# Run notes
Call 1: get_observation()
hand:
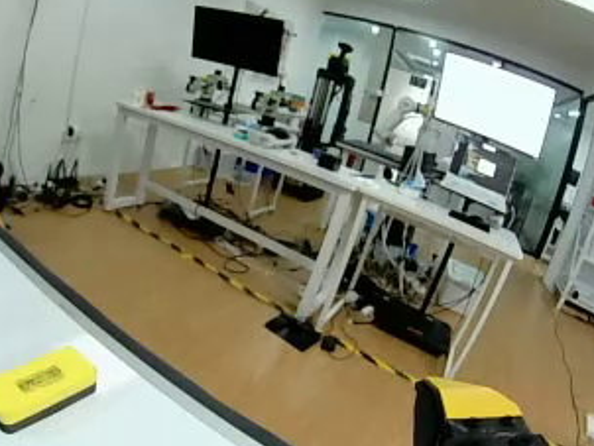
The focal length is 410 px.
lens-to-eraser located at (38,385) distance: 0.29 m
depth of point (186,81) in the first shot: 3.61 m
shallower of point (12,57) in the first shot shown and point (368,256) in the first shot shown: Point (12,57) in the first shot shown
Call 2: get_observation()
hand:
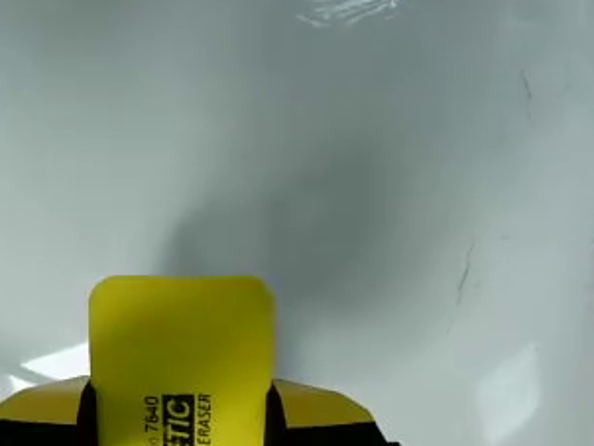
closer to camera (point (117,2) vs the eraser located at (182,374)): The eraser located at (182,374)
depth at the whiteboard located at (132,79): 0.17 m
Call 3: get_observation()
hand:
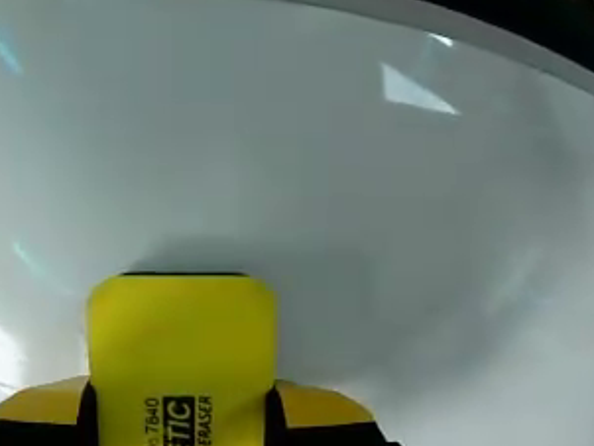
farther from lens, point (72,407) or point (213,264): Point (213,264)
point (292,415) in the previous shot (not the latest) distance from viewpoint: 0.09 m
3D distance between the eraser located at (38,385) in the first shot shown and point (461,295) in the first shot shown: 2.73 m
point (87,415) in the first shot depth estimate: 0.31 m
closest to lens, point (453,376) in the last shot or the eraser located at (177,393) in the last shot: The eraser located at (177,393) in the last shot
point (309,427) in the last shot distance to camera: 0.08 m
